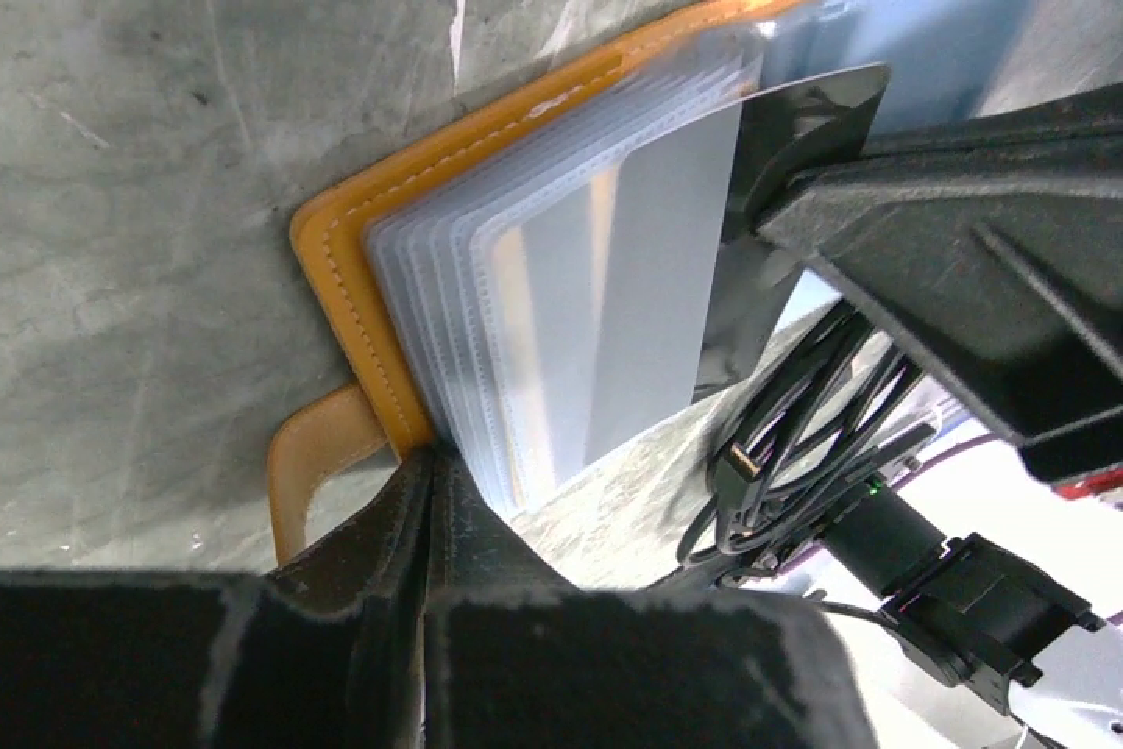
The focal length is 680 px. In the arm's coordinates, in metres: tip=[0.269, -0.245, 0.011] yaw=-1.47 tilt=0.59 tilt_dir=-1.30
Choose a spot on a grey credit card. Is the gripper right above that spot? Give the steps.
Grey credit card: at (644, 297)
Where the gripper would land: (423, 443)
Gap right in the picture ≈ 0.039 m
Gap up in the picture ≈ 0.038 m
Picture right, in the arm's axes = (cos(yaw), sin(yaw)) = (cos(-1.47), sin(-1.47)) = (0.101, -0.995)
Picture up, in the arm's axes = (-sin(yaw), cos(yaw)) = (0.995, 0.101)
Move = gap right × picture right + gap up × picture up = 0.039 × (0.101, -0.995) + 0.038 × (0.995, 0.101) = (0.042, -0.035) m
Goal = tip + move = (0.269, -0.245) + (0.042, -0.035) = (0.311, -0.280) m
Distance to move = √(0.042² + (-0.035)²) = 0.055 m
Lined up (within 0.02 m)? 0.055 ≥ 0.02, so no
